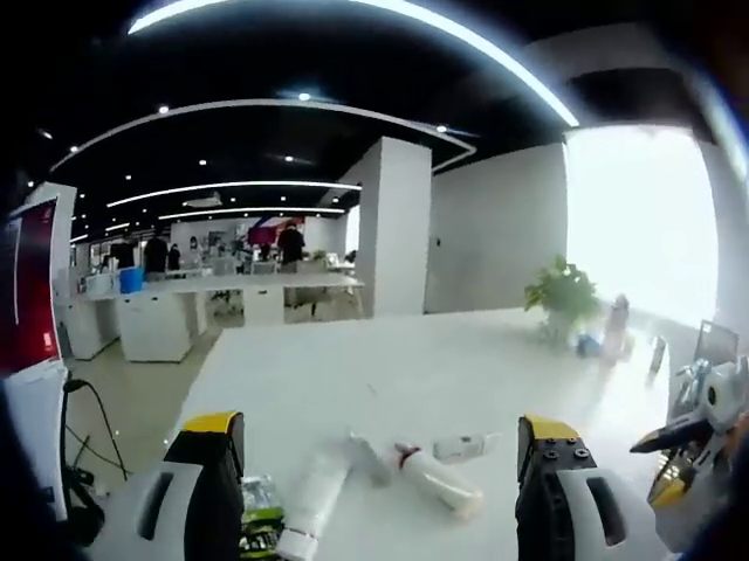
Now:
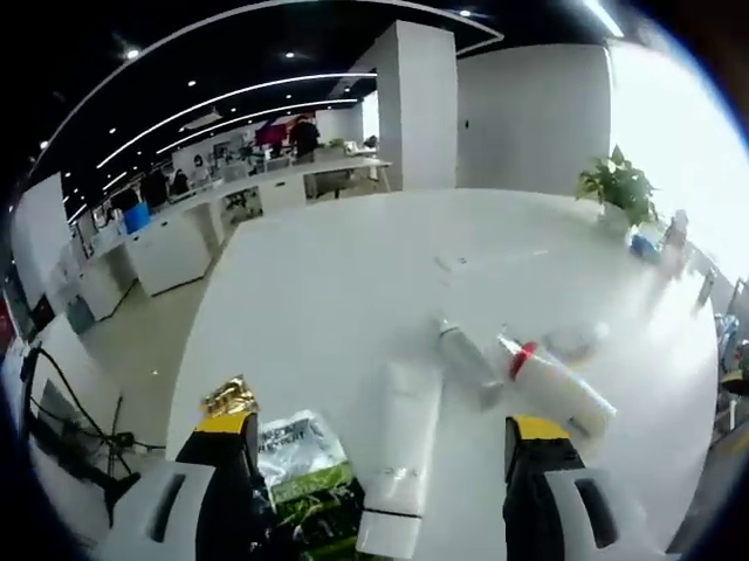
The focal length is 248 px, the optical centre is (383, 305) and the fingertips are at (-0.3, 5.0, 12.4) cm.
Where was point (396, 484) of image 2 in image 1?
[306, 518]
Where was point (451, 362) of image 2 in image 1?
[355, 458]
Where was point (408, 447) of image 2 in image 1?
[317, 500]
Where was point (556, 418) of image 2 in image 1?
[426, 498]
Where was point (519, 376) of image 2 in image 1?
[400, 468]
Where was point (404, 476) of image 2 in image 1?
[311, 514]
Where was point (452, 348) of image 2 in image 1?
[357, 450]
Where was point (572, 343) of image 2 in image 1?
[458, 446]
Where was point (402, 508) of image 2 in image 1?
[306, 531]
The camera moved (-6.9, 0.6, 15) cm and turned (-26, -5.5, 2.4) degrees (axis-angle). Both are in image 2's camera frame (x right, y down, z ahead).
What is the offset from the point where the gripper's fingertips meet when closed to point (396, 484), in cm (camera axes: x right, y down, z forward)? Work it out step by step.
Match in image 1: (306, 518)
Lens distortion: too large to triangulate
Depth: about 15.3 cm
Right of the camera: about 0.9 cm
Down from the camera: about 13.6 cm
Offset = (right, down, depth) - fingertips = (0.9, 13.6, 15.3) - (-0.3, 5.0, 12.4) = (1.2, 8.6, 2.9) cm
Would closing now pinch that exact spot? no
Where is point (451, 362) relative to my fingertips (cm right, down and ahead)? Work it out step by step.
Match in image 1: (355, 458)
Lens distortion: too large to triangulate
Depth: about 24.9 cm
Right of the camera: about 7.1 cm
Down from the camera: about 6.0 cm
Offset = (right, down, depth) - fingertips = (7.1, 6.0, 24.9) - (-0.3, 5.0, 12.4) = (7.4, 1.0, 12.5) cm
Would closing now pinch that exact spot? no
